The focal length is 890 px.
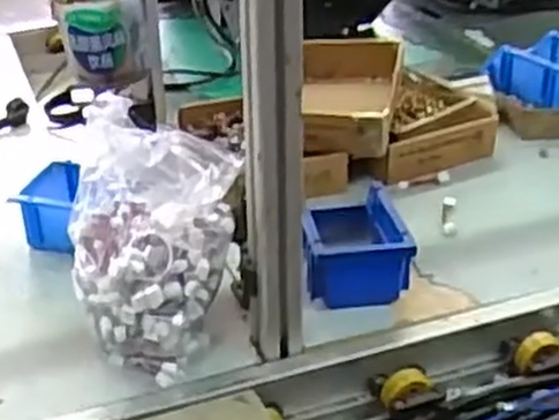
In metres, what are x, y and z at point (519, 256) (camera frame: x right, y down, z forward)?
(0.255, 0.049, 0.994)

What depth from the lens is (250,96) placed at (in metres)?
0.724

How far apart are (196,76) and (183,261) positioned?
74.1 centimetres

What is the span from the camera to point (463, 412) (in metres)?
0.851

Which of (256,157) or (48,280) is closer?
(256,157)

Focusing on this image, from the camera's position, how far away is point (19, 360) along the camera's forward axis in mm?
846

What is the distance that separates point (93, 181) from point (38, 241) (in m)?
0.215

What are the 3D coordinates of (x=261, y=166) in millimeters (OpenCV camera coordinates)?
(-16, -37, 751)

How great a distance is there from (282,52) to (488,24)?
107.6cm

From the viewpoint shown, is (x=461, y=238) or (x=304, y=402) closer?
(x=304, y=402)

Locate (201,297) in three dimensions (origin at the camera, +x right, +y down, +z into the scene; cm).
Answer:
(-7.1, 7.9, 80.4)

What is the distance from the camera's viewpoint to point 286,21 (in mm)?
688

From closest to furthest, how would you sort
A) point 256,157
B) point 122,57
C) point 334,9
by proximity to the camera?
point 122,57 < point 256,157 < point 334,9

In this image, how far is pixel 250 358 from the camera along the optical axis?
0.847 m

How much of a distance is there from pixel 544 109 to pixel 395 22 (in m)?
0.481

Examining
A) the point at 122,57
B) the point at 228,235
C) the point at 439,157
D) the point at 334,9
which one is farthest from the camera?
the point at 334,9

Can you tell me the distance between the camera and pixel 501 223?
1.060 m

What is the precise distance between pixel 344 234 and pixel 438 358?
177mm

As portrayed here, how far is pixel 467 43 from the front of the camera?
1567 millimetres

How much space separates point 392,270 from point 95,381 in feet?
1.003

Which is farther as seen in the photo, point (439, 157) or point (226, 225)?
point (439, 157)

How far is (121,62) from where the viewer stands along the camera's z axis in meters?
0.605

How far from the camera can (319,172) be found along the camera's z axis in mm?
1082
